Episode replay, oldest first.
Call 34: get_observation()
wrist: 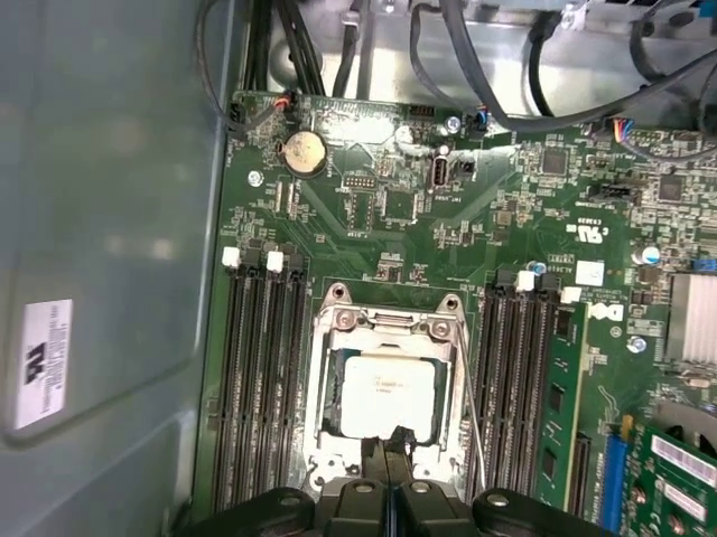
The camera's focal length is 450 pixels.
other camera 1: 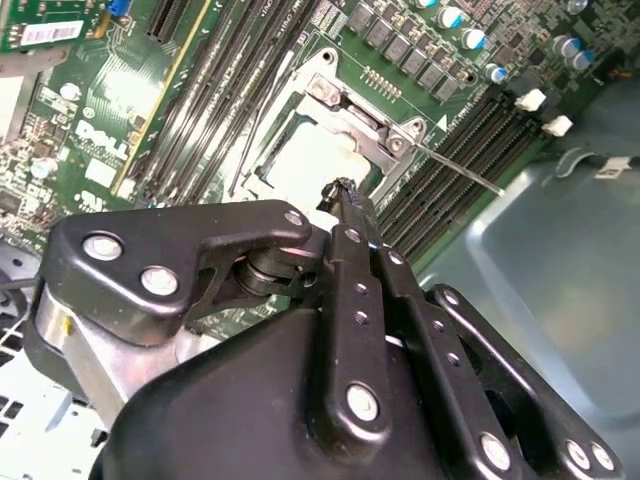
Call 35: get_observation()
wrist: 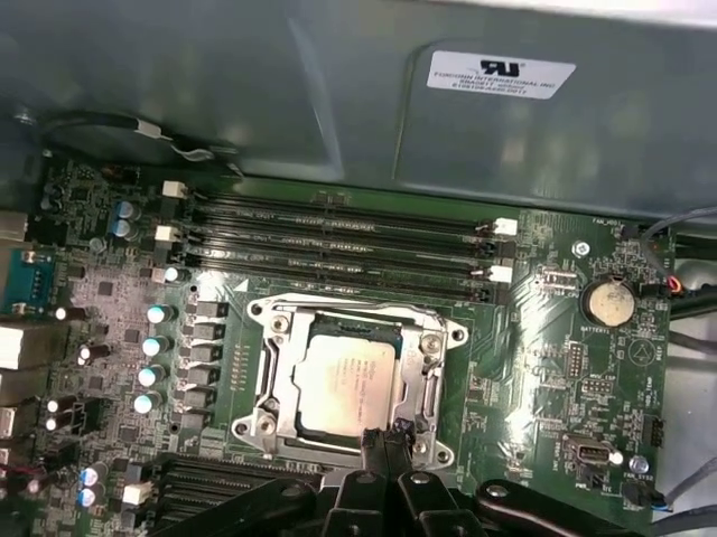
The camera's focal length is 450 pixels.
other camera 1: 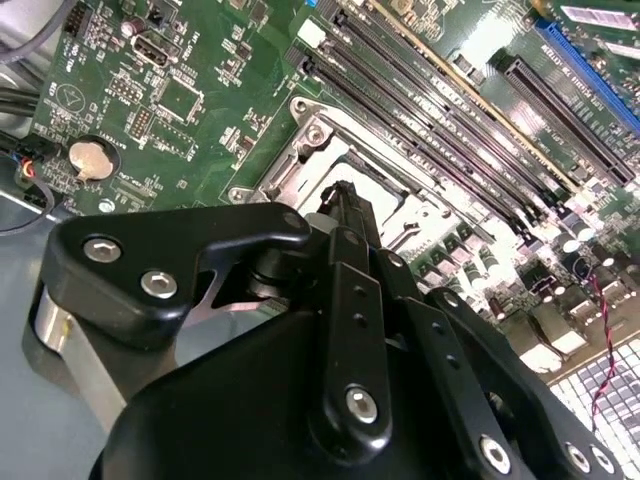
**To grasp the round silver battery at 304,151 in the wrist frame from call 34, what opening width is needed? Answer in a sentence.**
I'd put it at 2.2 centimeters.

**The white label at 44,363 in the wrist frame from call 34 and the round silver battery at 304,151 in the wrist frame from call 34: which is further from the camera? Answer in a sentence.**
It would be the round silver battery.

